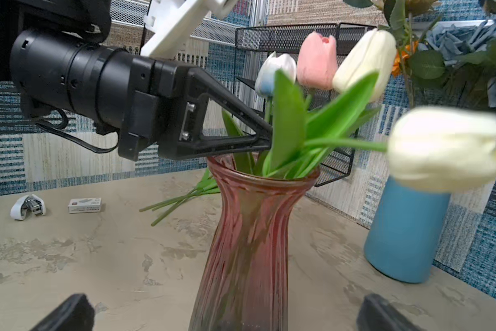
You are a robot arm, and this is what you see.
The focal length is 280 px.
Looking across the image horizontally, which side of the blue vase at column 402, row 242 are the gripper fingers on?
left
in the image, relative to the blue vase at column 402, row 242, is the pink vase at column 239, row 317 left or right?
left
Someone wants to drag the pink vase at column 239, row 317 to the white tulip at column 372, row 56. Do they drag it right or left in the picture?
right
quick one: does the pink tulip at column 316, row 66 move right or left to get to the blue vase at column 402, row 242?
right
Considering only up and down in the image, which one takes the gripper away from the white tulip at column 372, row 56?
down
Which is it in the photo: is the pink vase at column 239, row 317 up or down from the white tulip at column 372, row 56?
down
